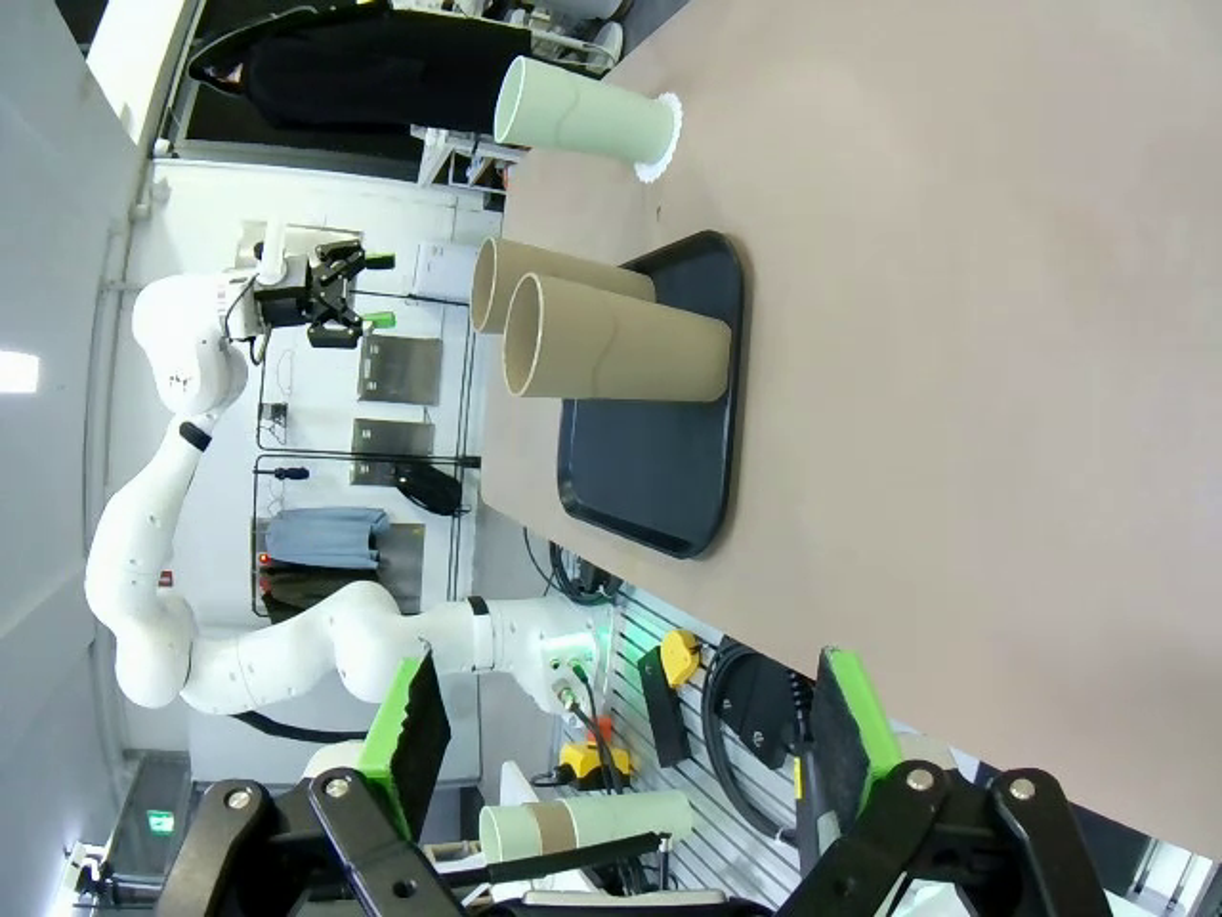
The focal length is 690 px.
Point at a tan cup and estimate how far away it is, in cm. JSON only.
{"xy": [579, 342], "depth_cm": 44.4}
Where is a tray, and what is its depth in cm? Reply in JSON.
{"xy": [642, 467], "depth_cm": 63.7}
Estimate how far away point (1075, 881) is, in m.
0.07
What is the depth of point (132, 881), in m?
2.51
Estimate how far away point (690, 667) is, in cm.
79.4
